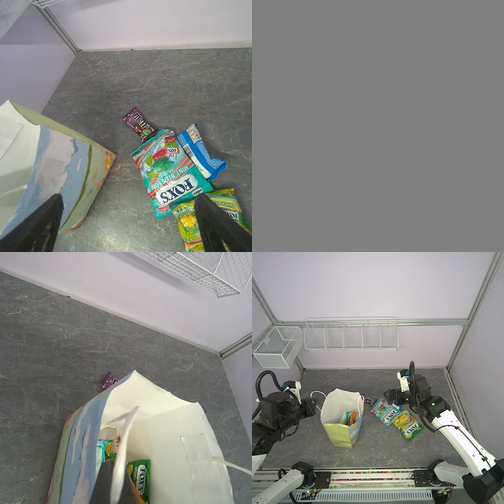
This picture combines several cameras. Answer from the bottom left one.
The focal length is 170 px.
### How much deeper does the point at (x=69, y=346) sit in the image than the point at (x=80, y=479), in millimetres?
336

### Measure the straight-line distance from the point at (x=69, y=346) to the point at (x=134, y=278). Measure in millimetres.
308

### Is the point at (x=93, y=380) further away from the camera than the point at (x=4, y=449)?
Yes

